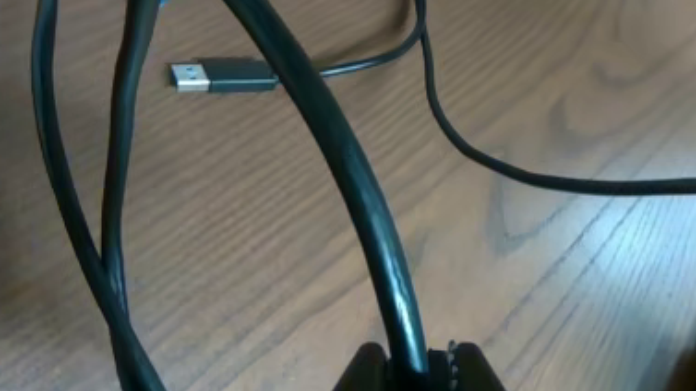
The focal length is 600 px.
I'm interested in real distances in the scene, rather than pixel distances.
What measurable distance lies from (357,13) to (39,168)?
16.2 centimetres

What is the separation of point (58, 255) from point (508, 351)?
206mm

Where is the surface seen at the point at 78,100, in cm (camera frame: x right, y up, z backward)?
(-9.5, 3.4, -22.4)

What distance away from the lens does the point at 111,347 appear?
0.684 feet

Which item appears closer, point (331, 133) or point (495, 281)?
point (331, 133)

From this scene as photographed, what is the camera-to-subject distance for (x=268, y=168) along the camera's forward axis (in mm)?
256

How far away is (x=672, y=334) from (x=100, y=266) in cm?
34.7

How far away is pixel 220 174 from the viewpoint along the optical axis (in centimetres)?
24.4

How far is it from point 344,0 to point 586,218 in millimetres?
196

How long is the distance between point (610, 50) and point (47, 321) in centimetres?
39.3

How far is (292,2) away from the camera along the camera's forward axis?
11.13 inches

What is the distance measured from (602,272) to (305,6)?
9.19 inches

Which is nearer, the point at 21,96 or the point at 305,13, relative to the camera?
the point at 21,96

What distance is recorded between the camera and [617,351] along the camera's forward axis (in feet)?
1.13

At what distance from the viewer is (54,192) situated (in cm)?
21.0

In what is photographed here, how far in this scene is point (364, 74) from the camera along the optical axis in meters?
0.29

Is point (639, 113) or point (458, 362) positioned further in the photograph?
point (639, 113)

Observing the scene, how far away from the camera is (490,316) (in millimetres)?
299

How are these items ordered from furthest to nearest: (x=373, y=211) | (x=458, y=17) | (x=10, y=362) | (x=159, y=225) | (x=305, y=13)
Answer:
1. (x=458, y=17)
2. (x=305, y=13)
3. (x=159, y=225)
4. (x=10, y=362)
5. (x=373, y=211)

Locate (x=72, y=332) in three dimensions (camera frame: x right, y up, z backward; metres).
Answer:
(-0.087, -0.044, -0.206)

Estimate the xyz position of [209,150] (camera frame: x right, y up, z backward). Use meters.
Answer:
(-0.054, 0.018, -0.244)

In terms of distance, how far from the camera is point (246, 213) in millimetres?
247

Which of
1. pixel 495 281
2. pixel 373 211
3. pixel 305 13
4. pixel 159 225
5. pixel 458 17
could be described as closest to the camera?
pixel 373 211
